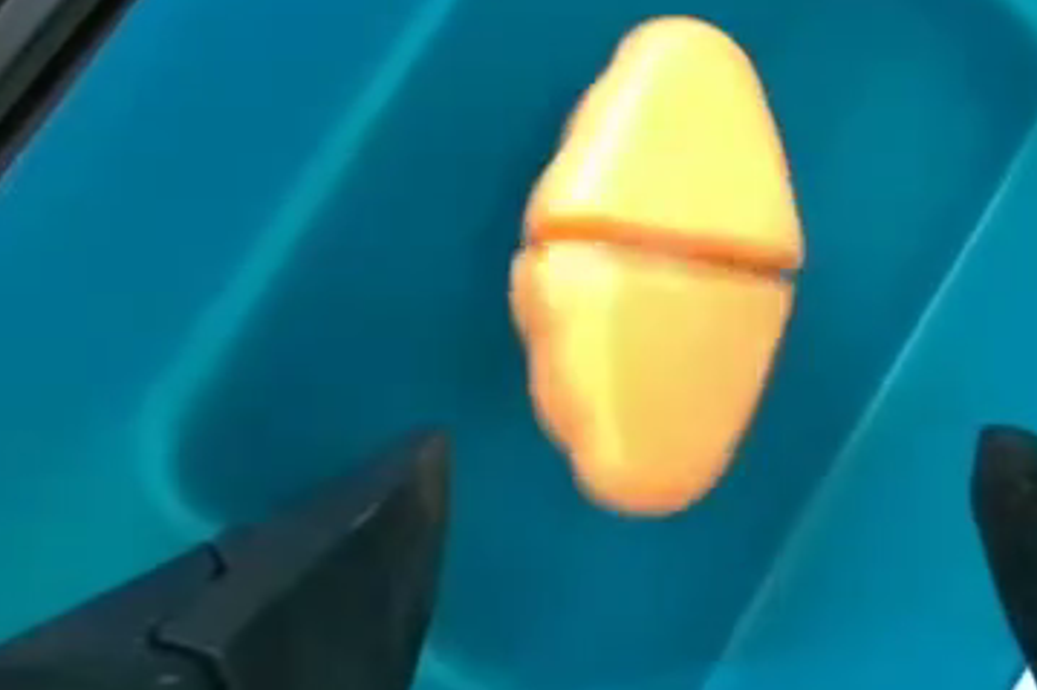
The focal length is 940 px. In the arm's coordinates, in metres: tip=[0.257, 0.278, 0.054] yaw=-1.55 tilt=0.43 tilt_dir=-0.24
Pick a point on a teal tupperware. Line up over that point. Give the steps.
Teal tupperware: pixel (154, 365)
Where the gripper would land: (694, 454)
Offset right in the picture ≈ -0.087 m
Offset up in the picture ≈ 0.014 m
Picture right, in the arm's axes = (cos(yaw), sin(yaw)) = (cos(-1.55), sin(-1.55)) = (0.021, -1.000)
Picture up, in the arm's axes = (-sin(yaw), cos(yaw)) = (1.000, 0.021)
Move = offset right × picture right + offset up × picture up = -0.087 × (0.021, -1.000) + 0.014 × (1.000, 0.021) = (0.012, 0.087) m
New position = tip + move = (0.257, 0.278) + (0.012, 0.087) = (0.269, 0.365) m
Distance to move = √(0.012² + 0.087²) = 0.088 m
Lined up before moving (within 0.02 m)? 0.088 ≥ 0.02, so no
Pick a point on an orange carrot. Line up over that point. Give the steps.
Orange carrot: pixel (657, 261)
Where the gripper would land: (694, 454)
Offset right in the picture ≈ -0.006 m
Offset up in the picture ≈ 0.028 m
Picture right, in the arm's axes = (cos(yaw), sin(yaw)) = (cos(-1.55), sin(-1.55)) = (0.021, -1.000)
Picture up, in the arm's axes = (-sin(yaw), cos(yaw)) = (1.000, 0.021)
Move = offset right × picture right + offset up × picture up = -0.006 × (0.021, -1.000) + 0.028 × (1.000, 0.021) = (0.028, 0.007) m
New position = tip + move = (0.257, 0.278) + (0.028, 0.007) = (0.285, 0.285) m
Distance to move = √(0.028² + 0.007²) = 0.029 m
Lined up before moving (within 0.02 m)? 0.029 ≥ 0.02, so no
